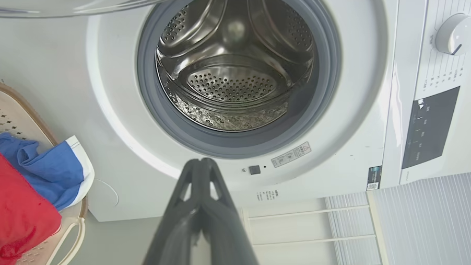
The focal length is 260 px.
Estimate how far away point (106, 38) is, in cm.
41.9
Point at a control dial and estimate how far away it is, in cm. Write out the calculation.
Pixel: (458, 32)
Opposite edges: (452, 54), (463, 14)
Size in pixels = sqrt((463 - 452)**2 + (54 - 14)**2) = 41 px
Physical size ~ 5.7 cm
Depth = focal length * physical size / size in pixels = 260 * 5.7 / 41 = 36.1 cm
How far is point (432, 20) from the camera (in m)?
0.350
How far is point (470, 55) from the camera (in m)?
0.385
